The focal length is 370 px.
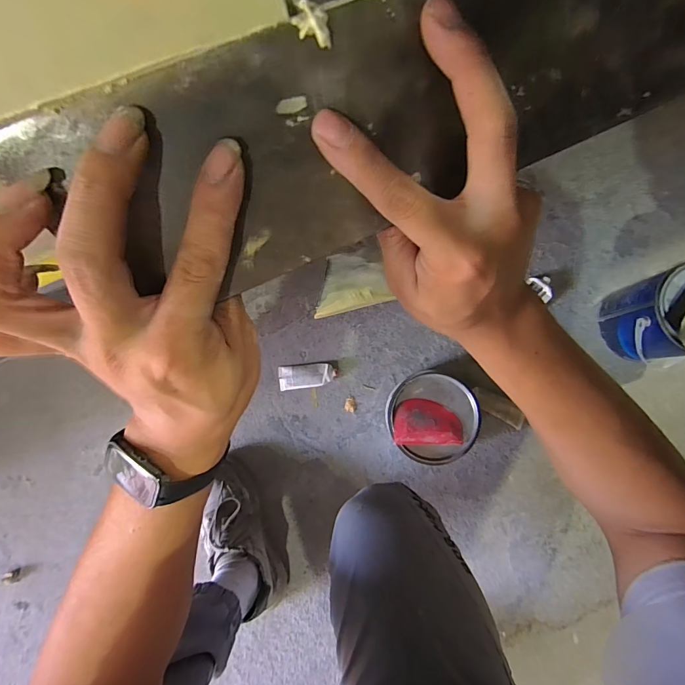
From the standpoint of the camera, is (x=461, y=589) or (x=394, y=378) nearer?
(x=461, y=589)

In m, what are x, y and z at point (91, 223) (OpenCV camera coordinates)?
(-0.083, -0.040, 0.134)

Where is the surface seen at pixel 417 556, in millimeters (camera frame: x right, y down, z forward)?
(86, 236, 406)

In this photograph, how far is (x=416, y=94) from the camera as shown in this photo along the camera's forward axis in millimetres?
160

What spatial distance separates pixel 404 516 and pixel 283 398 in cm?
34.6

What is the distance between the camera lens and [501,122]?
14.5cm

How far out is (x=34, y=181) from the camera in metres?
0.14

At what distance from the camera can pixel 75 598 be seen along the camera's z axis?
24.9 centimetres

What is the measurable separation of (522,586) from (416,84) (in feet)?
2.55

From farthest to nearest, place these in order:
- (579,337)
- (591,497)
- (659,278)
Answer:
(579,337)
(659,278)
(591,497)

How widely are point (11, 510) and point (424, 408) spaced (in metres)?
0.72

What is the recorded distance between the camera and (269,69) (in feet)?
0.47

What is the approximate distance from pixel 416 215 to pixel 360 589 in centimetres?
40.7

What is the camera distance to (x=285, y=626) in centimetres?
64.9

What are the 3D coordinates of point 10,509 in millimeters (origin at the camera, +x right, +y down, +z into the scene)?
(-557, 284, 693)

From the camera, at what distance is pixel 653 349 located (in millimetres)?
571

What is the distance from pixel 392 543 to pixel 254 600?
295 mm

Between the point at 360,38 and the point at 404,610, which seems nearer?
the point at 360,38

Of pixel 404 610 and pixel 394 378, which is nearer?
pixel 404 610

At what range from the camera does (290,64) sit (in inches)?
5.61

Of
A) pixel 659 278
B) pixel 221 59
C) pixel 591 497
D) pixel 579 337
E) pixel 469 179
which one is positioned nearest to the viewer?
pixel 221 59

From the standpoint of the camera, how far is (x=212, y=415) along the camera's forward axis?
20.3 centimetres

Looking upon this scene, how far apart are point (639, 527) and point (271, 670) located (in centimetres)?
65.4
